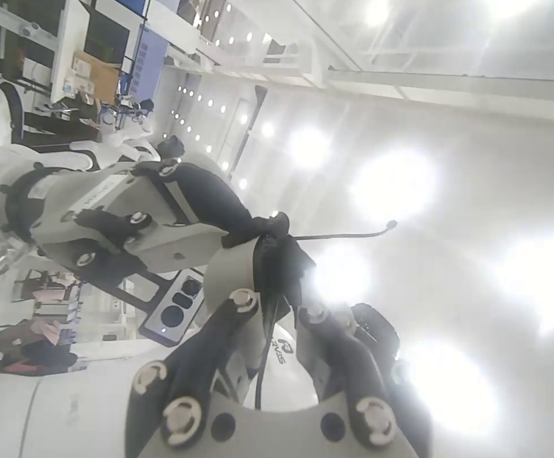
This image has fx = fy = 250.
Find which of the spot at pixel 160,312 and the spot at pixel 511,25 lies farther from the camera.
spot at pixel 511,25
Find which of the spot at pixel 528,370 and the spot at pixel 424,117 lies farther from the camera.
spot at pixel 424,117
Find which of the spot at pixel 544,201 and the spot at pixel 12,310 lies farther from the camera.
spot at pixel 12,310
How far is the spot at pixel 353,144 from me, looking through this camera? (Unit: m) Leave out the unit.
4.35
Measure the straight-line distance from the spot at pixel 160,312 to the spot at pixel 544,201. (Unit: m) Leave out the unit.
3.37
